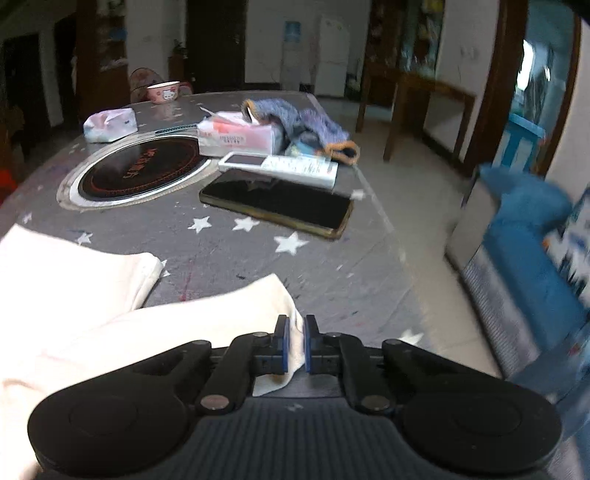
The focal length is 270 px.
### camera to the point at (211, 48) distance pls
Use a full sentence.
Measured from the camera, the point at (211, 48) is 11.0 ft away.

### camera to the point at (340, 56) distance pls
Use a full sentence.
Measured from the camera, the point at (340, 56) is 11.1 ft away.

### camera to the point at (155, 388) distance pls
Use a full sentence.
Measured from the camera, the point at (155, 388) is 0.2 ft away.

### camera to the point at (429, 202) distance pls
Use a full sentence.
Measured from the camera, the point at (429, 202) is 5.4 ft away.

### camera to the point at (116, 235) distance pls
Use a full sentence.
Measured from the camera, the point at (116, 235) is 0.8 ft away.

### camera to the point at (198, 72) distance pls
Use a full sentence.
Measured from the camera, the point at (198, 72) is 11.6 ft away.

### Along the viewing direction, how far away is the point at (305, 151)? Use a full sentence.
The distance between the lens and the point at (305, 151) is 1.2 ft.

